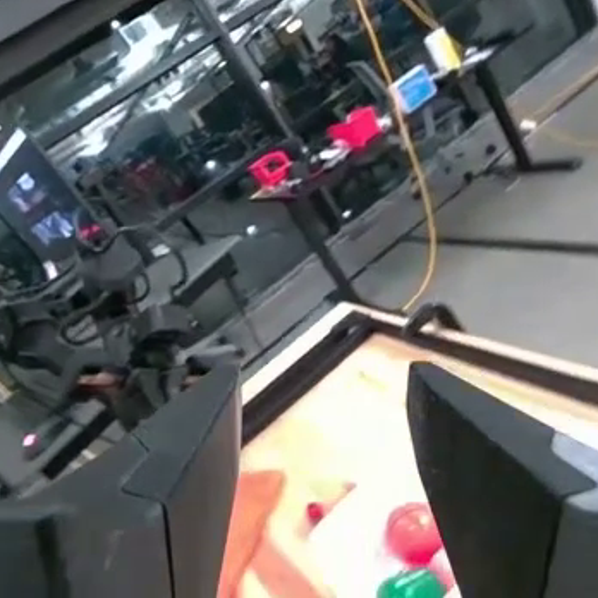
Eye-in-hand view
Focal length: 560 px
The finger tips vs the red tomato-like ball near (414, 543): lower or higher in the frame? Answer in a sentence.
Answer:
In the frame, the finger tips appear higher than the red tomato-like ball near (414, 543).
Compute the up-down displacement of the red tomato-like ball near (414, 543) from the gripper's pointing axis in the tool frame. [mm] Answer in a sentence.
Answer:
Move 320 mm down.
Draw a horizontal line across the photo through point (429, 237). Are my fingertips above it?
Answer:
No.
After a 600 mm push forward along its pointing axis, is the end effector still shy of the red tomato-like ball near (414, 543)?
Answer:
no
